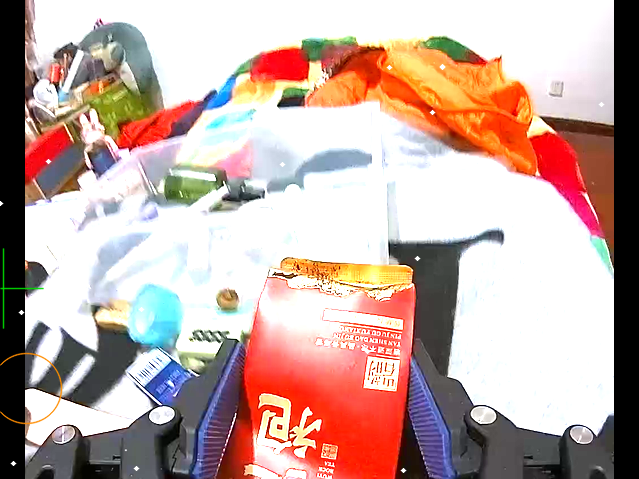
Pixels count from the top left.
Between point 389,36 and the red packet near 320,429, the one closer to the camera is the red packet near 320,429.
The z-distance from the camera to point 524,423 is 5.0 inches.
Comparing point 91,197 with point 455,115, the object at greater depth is point 455,115.
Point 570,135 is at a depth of 61.7 inches.
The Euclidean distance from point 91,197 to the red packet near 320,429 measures 11.3 inches.
